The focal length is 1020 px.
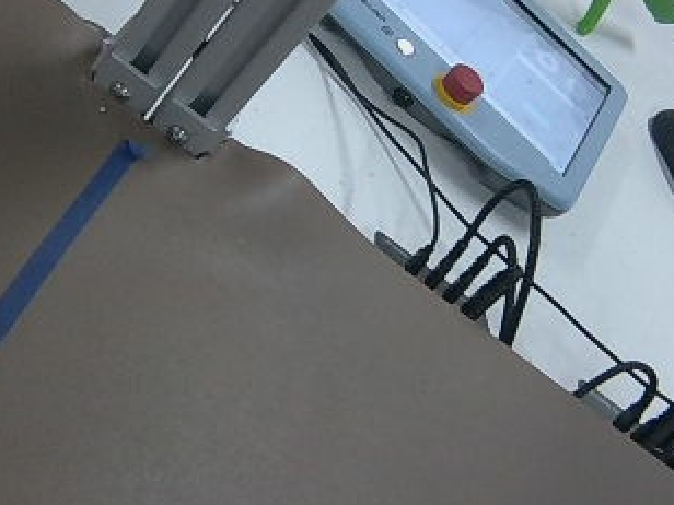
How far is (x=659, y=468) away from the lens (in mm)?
567

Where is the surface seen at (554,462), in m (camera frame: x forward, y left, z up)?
(0.522, -0.108, -0.104)

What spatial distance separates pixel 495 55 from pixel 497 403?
0.402 metres

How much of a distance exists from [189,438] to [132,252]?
0.274 feet

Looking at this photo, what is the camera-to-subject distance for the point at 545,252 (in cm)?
79.9

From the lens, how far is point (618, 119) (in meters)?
0.974

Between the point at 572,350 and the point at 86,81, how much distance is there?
17.11 inches

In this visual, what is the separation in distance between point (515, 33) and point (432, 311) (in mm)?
428

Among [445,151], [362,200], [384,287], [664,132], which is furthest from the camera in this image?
[664,132]

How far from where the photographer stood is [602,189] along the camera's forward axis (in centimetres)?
89.4

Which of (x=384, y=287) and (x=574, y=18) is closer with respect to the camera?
(x=384, y=287)

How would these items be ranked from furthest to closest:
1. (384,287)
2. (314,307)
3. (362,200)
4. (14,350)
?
(362,200), (384,287), (314,307), (14,350)

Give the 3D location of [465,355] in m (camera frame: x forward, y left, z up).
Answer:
(0.524, -0.064, -0.052)

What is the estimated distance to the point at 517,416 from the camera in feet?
1.718

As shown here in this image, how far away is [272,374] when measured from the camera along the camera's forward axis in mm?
447

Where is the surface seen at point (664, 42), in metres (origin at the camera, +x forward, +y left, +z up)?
(1.120, -0.359, 0.231)

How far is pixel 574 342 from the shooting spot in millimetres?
762

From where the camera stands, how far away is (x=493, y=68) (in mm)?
827

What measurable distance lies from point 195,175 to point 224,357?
0.091 meters

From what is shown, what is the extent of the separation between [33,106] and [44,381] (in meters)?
0.129

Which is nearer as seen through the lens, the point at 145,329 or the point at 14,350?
the point at 14,350

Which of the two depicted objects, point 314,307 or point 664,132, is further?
point 664,132

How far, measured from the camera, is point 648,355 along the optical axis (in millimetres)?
809
